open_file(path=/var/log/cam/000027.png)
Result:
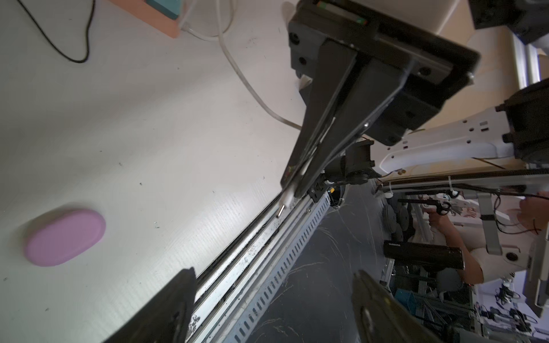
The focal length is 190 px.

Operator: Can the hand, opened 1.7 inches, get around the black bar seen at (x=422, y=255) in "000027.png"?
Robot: no
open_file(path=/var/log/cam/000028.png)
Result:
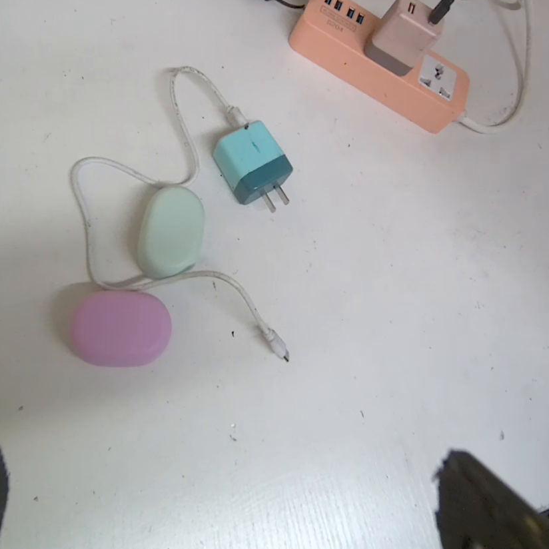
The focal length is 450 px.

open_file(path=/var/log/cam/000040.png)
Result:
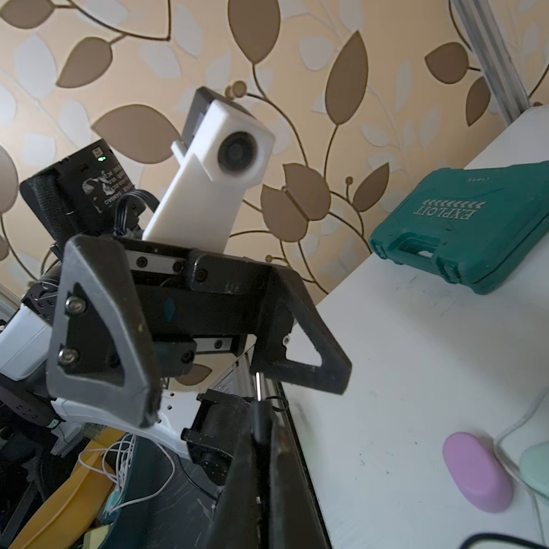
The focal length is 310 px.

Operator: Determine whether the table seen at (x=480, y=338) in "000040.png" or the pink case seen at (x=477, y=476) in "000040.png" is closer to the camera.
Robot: the pink case
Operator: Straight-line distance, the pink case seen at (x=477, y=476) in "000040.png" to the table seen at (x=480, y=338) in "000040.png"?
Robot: 6.2 inches
